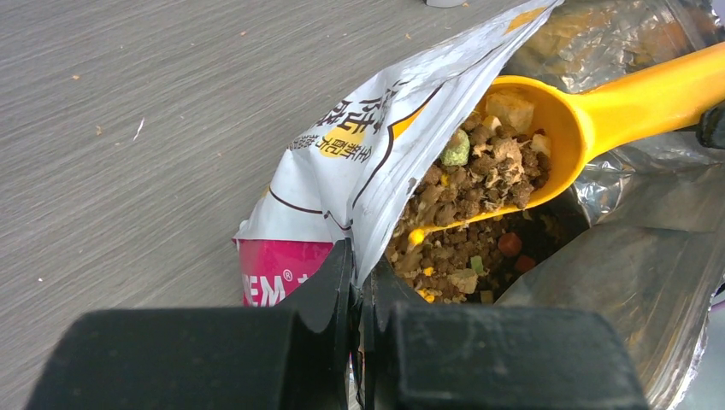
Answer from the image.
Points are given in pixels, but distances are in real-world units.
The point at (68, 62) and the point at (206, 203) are 20.0 centimetres apart.
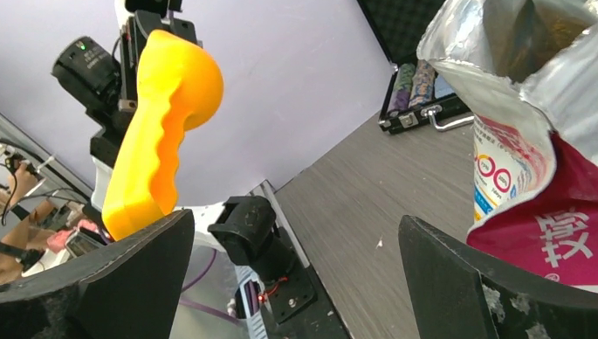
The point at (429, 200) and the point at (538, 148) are 38.5 centimetres apart.
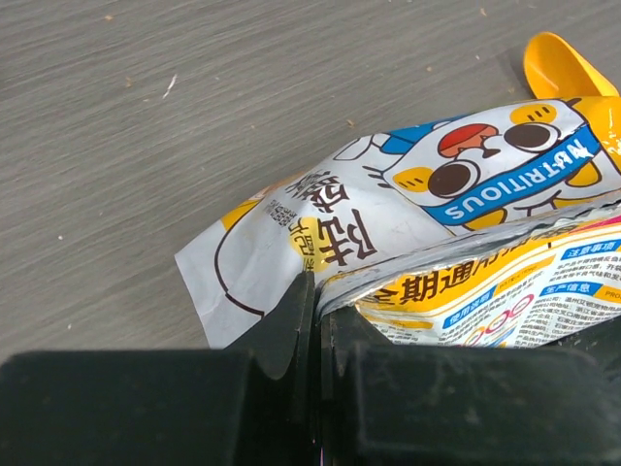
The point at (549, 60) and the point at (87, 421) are 48.6 centimetres apart.
